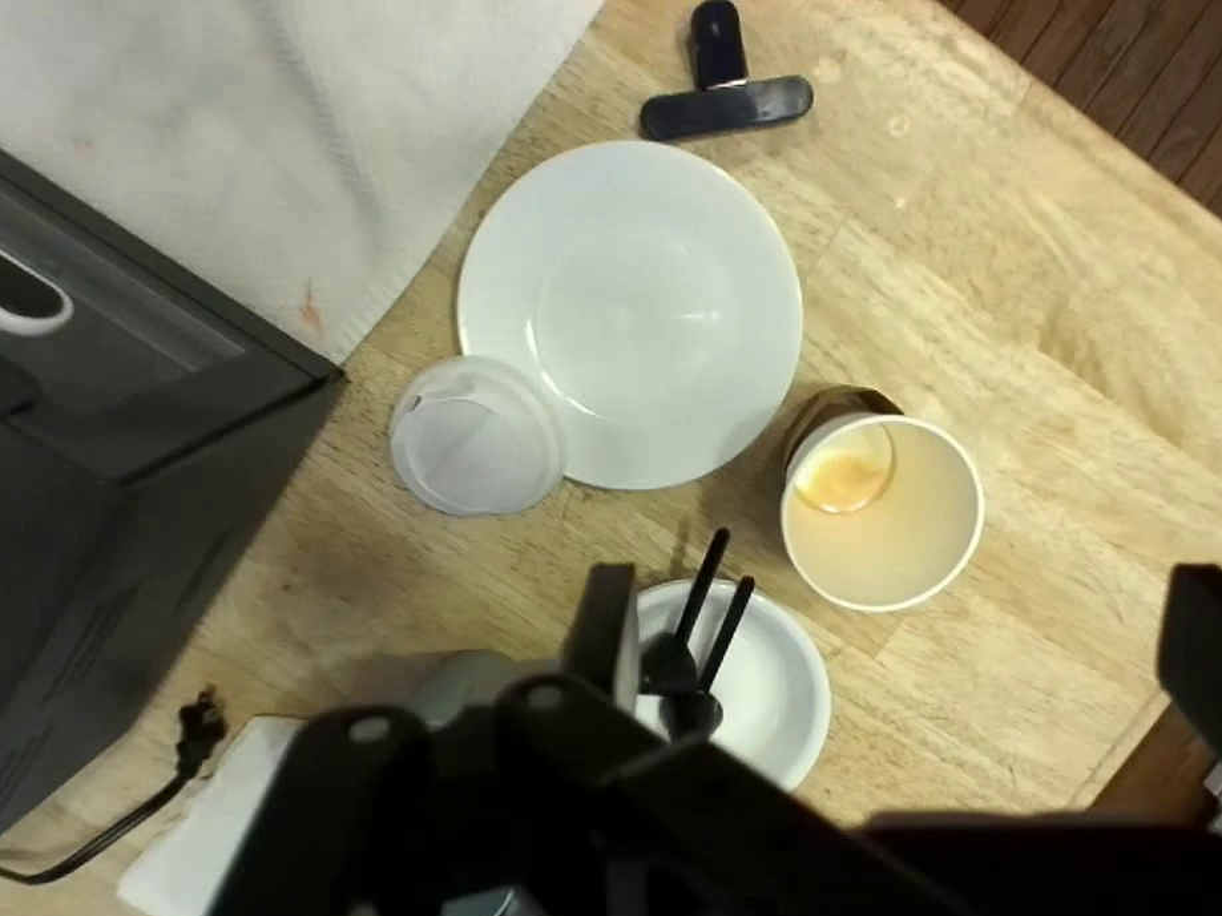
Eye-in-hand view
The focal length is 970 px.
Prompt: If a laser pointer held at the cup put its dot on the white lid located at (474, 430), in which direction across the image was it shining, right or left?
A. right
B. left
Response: B. left

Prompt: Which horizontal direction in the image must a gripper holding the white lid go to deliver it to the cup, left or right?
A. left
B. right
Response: B. right

